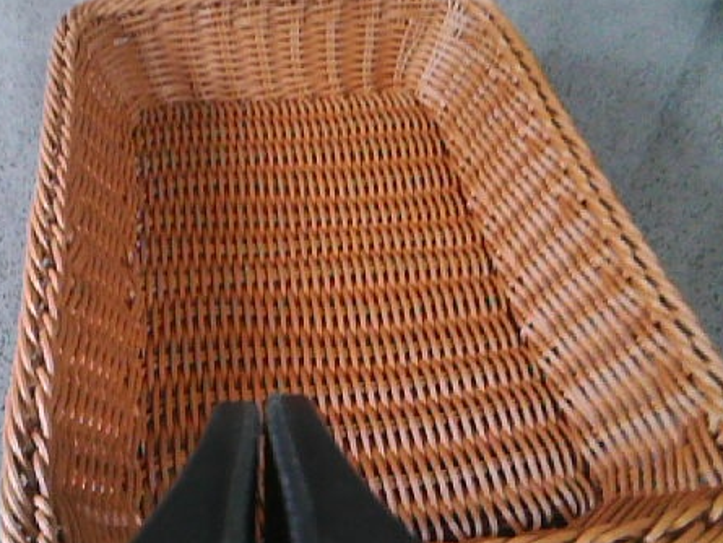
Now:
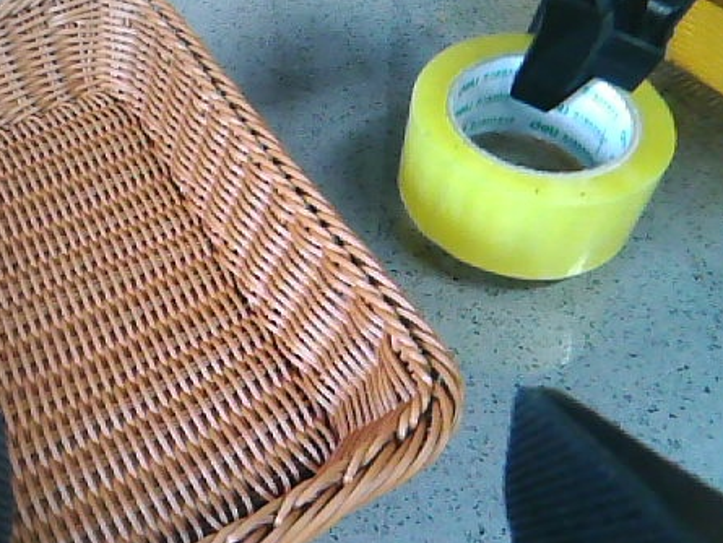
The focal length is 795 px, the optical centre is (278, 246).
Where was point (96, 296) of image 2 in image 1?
[369, 277]
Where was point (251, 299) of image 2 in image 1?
[524, 330]
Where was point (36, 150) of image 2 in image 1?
[335, 126]
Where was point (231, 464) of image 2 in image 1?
[482, 480]
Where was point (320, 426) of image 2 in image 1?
[580, 478]
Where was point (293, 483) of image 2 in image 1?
[542, 525]
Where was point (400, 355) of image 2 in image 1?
[717, 437]
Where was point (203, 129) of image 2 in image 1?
[520, 153]
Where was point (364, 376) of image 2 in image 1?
[654, 446]
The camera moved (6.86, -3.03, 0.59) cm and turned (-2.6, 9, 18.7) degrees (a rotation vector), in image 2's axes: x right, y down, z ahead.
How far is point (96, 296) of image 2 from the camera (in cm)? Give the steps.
Match in image 1: (369, 277)
Lens distortion: small
Without the rotation = (369, 277) rotated by (2.6, -9, -18.7) degrees = (245, 231)
Parallax in x = 245 - 96 = 149 px
Pixels from centre = 245 - 278 = -33 px
Depth = (focal length * move right - pixels from centre * move ahead) / parallax = (795 * 6.86 - (-33) * 0.59) / 149 = (5453.7 - (-19.47)) / 149 = 5473.17 / 149 = 36.7 cm
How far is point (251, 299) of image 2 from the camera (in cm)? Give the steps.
Match in image 1: (524, 330)
Lens distortion: small
Without the rotation = (524, 330) rotated by (2.6, -9, -18.7) degrees = (402, 232)
Parallax in x = 402 - 251 = 151 px
Pixels from centre = 402 - 278 = 124 px
Depth = (focal length * move right - pixels from centre * move ahead) / parallax = (795 * 6.86 - 124 * 0.59) / 151 = (5453.7 - 73.16) / 151 = 5380.54 / 151 = 35.6 cm
